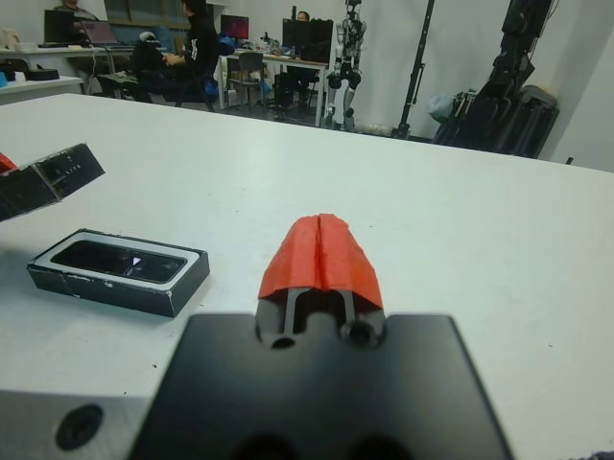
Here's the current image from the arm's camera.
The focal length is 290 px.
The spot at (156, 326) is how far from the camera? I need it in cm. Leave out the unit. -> 18.1
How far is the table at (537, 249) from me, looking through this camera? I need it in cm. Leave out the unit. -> 30.2
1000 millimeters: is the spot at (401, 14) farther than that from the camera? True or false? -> true
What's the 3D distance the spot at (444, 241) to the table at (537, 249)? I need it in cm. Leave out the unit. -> 10.1
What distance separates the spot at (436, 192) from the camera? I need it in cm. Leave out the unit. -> 40.1
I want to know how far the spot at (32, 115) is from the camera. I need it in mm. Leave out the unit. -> 529
